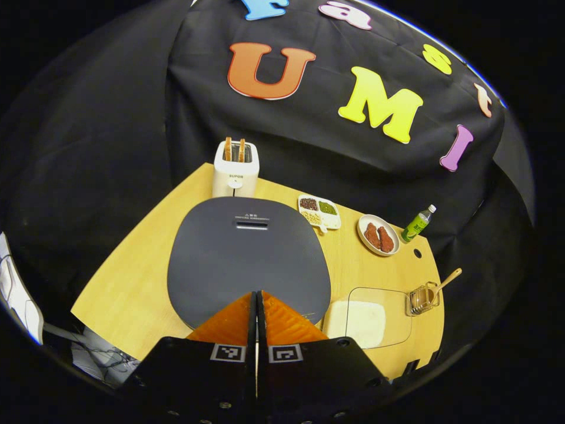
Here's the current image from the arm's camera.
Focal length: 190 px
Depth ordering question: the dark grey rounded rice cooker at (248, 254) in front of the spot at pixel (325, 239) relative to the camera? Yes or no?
Yes
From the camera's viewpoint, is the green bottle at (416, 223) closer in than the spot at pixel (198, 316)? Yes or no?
No
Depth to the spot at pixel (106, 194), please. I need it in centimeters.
I'd say 48.2 cm.
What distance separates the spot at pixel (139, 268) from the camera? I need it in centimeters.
29.9 cm, roughly.
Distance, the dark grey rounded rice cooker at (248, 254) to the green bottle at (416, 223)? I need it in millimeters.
It's about 645 mm.
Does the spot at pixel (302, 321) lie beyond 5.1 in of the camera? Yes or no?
No
